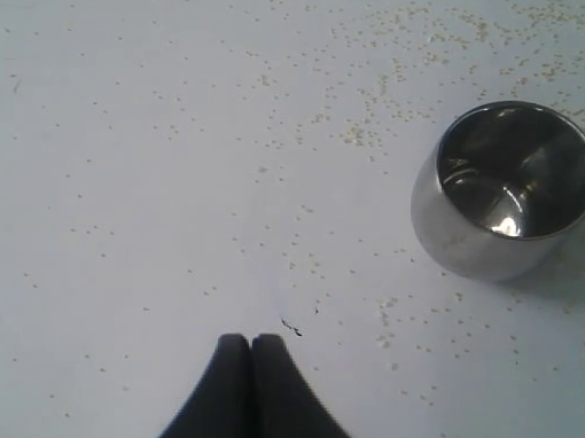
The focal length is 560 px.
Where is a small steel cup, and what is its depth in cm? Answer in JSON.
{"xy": [509, 179], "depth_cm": 30.2}
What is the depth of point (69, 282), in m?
0.335
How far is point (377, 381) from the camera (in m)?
0.295
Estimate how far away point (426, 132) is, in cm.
34.2
